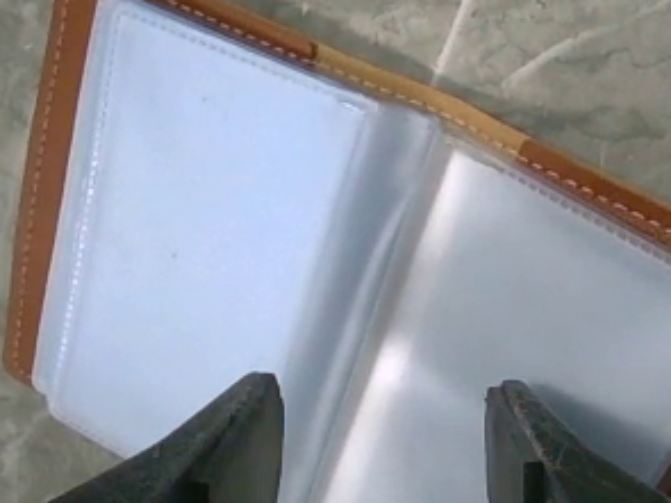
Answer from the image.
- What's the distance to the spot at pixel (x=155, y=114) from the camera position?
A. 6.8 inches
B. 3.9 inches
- A. 6.8 inches
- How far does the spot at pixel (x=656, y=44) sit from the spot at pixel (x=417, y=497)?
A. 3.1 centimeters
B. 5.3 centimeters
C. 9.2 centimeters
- C. 9.2 centimeters
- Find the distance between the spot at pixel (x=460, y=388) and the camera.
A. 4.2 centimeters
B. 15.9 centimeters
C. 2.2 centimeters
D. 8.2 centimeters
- B. 15.9 centimeters
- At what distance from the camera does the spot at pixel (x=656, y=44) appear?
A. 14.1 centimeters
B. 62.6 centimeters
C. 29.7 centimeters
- A. 14.1 centimeters
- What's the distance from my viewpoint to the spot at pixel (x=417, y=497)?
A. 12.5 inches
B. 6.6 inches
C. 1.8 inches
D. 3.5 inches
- B. 6.6 inches
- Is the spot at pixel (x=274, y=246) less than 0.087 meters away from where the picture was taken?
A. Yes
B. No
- B. No
